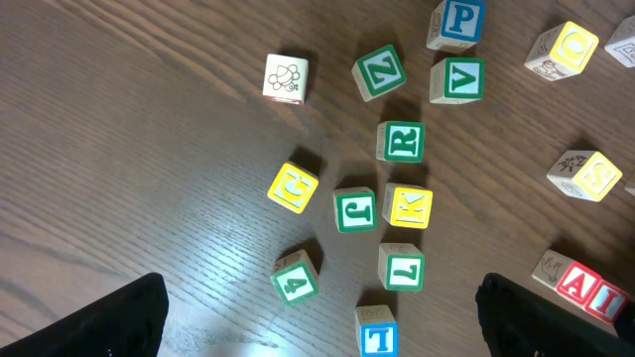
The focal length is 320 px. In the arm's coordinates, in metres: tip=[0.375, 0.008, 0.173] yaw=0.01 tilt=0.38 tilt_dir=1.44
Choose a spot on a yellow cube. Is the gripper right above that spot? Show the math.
Yellow cube: pixel (294, 184)
Going straight down, the gripper lands at: (307, 207)
Gap right in the picture ≈ -0.011 m
Gap up in the picture ≈ 0.017 m
Picture right, in the arm's axes = (cos(yaw), sin(yaw)) = (cos(0.01), sin(0.01)) = (1.000, 0.010)
Picture up, in the arm's axes = (-sin(yaw), cos(yaw)) = (-0.010, 1.000)
Move = gap right * picture right + gap up * picture up = -0.011 * (1.000, 0.010) + 0.017 * (-0.010, 1.000) = (-0.011, 0.017) m
New position = tip + move = (0.375, 0.008) + (-0.011, 0.017) = (0.364, 0.025) m
Length of the move = sqrt((-0.011)^2 + 0.017^2) = 0.02025 m
Lined up (within 0.02 m)? 0.02025 >= 0.02, so no
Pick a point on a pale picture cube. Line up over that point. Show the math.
Pale picture cube: pixel (585, 175)
Going straight down, the gripper lands at: (307, 207)
Gap right in the picture ≈ 0.217 m
Gap up in the picture ≈ 0.027 m
Picture right, in the arm's axes = (cos(yaw), sin(yaw)) = (cos(0.01), sin(0.01)) = (1.000, 0.010)
Picture up, in the arm's axes = (-sin(yaw), cos(yaw)) = (-0.010, 1.000)
Move = gap right * picture right + gap up * picture up = 0.217 * (1.000, 0.010) + 0.027 * (-0.010, 1.000) = (0.217, 0.029) m
New position = tip + move = (0.375, 0.008) + (0.217, 0.029) = (0.592, 0.037) m
Length of the move = sqrt(0.217^2 + 0.029^2) = 0.219 m
Already lined up (within 0.02 m)? 0.219 >= 0.02, so no
